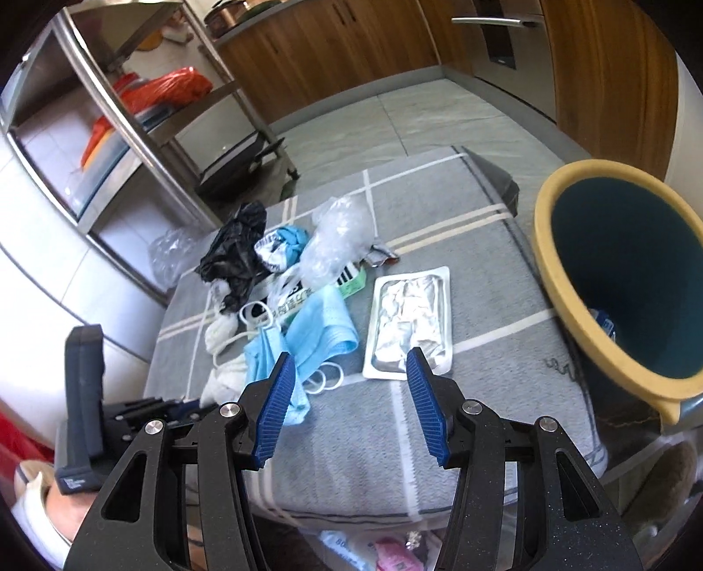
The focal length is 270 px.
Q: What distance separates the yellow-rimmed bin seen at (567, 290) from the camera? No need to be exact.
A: Looking through the camera, the yellow-rimmed bin seen at (567, 290) is about 14 cm away.
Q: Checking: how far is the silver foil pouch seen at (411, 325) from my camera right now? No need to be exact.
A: The scene depth at the silver foil pouch seen at (411, 325) is 20 cm.
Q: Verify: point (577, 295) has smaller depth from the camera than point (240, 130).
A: yes
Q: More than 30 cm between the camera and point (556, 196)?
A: no
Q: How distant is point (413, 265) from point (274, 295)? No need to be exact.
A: Going straight from point (274, 295) to point (413, 265) covers 13 cm.
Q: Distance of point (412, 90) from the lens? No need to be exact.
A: The depth of point (412, 90) is 116 cm.
